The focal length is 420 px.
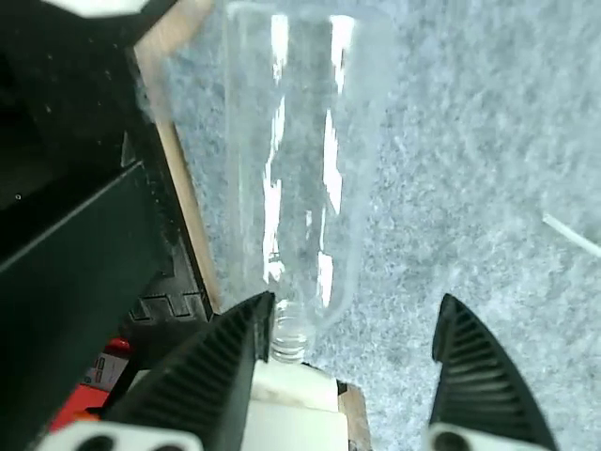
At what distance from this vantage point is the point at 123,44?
12.8 centimetres

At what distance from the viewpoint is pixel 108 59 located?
130 millimetres

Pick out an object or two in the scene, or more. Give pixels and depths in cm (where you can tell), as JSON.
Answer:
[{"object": "clear bottle", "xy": [292, 168]}, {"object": "black block", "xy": [75, 282], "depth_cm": 10.5}]

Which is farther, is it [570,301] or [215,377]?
[570,301]

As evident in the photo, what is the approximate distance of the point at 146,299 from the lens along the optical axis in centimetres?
16.7

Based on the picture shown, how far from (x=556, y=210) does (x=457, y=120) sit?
4.8 cm

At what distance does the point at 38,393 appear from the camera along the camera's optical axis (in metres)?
0.089

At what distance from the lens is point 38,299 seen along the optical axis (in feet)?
0.302

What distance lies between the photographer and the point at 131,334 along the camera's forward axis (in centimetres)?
17.4

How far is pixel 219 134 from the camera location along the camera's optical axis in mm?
139

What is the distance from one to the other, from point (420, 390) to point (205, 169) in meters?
0.129

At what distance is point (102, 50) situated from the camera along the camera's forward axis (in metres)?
0.129

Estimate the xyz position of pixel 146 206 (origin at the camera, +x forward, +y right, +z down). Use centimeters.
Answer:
(14.2, -5.5, -0.7)

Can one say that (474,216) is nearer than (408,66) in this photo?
No

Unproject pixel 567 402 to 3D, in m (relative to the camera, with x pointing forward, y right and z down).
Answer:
(0.185, 0.112, 0.077)

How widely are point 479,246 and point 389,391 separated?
0.247 ft

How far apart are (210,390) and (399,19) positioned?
10.9cm

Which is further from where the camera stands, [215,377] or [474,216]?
[474,216]
